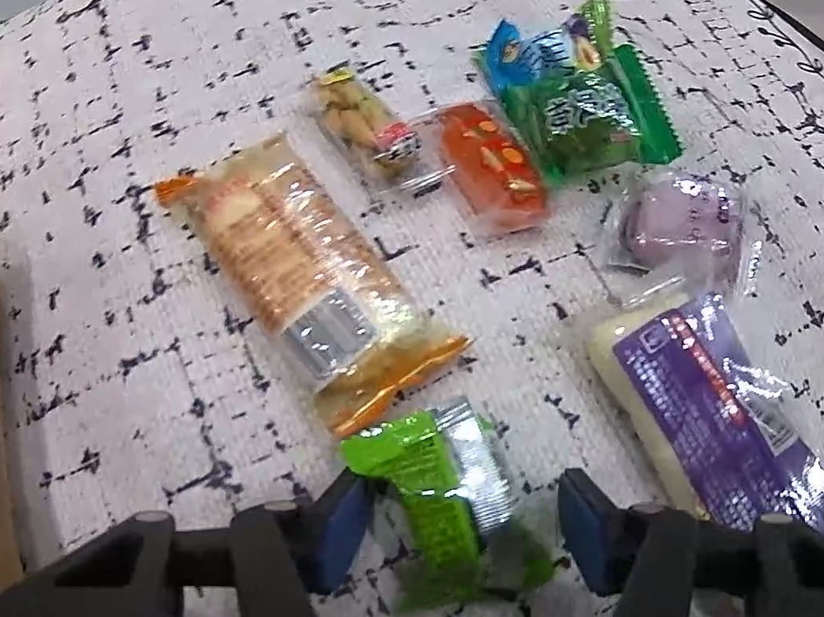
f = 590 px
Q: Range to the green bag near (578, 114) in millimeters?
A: 191 mm
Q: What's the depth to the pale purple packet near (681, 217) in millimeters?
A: 197 mm
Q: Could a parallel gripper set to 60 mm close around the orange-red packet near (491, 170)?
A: yes
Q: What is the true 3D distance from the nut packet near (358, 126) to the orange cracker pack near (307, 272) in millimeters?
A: 63 mm
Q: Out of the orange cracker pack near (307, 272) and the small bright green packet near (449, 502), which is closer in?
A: the small bright green packet
